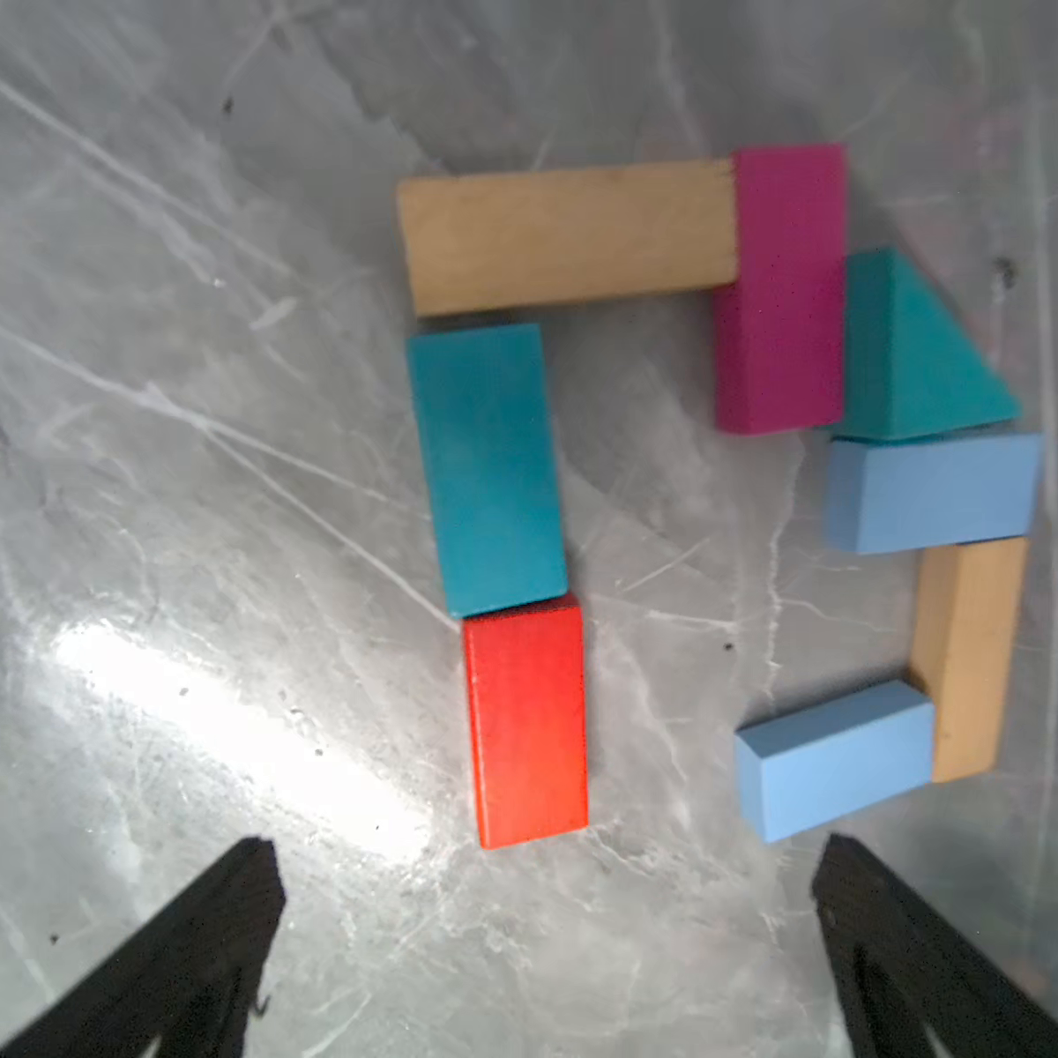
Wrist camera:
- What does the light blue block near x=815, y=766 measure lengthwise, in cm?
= 6.5
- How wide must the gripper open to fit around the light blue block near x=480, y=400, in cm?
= 2.9
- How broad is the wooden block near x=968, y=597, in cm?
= 3.0
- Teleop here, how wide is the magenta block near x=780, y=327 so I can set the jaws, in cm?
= 3.1
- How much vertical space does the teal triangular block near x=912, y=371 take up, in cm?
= 2.9
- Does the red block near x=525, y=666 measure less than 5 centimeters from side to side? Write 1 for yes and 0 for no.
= 1
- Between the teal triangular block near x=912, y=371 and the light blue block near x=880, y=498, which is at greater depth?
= light blue block
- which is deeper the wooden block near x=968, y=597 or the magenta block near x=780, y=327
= wooden block
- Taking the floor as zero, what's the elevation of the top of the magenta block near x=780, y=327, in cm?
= 1.5
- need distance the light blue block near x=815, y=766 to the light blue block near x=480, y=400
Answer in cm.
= 13.9
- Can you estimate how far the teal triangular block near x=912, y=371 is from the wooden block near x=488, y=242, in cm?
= 10.1
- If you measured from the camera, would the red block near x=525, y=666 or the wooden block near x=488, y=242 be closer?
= wooden block
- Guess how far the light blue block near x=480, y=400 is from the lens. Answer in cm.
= 13.1
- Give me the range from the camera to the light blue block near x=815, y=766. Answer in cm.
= 17.6
